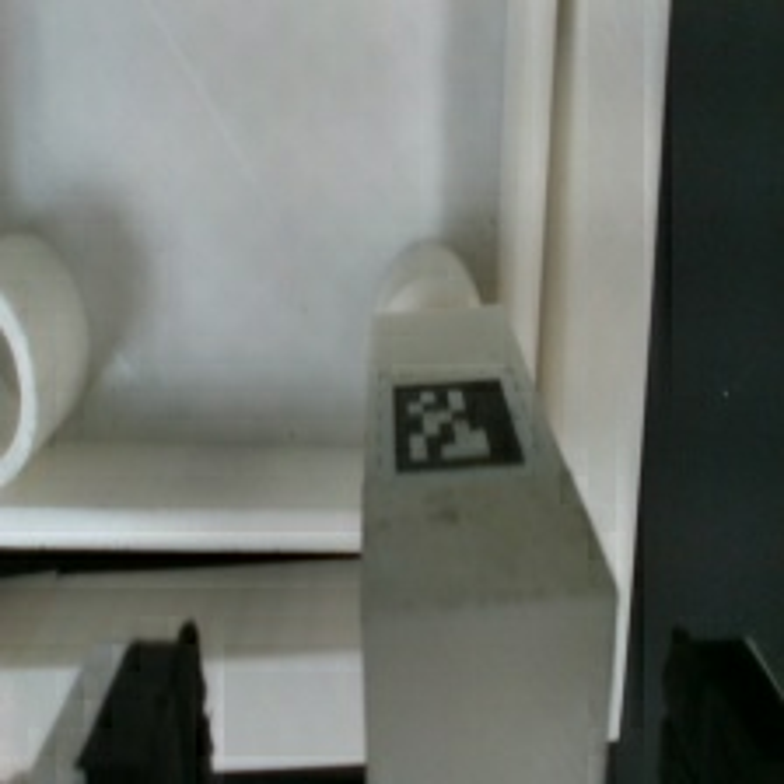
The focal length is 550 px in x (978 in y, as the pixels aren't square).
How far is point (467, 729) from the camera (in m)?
0.069
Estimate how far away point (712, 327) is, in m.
0.166
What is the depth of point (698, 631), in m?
0.184
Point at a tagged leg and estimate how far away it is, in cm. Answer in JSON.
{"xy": [474, 526], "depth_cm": 7.6}
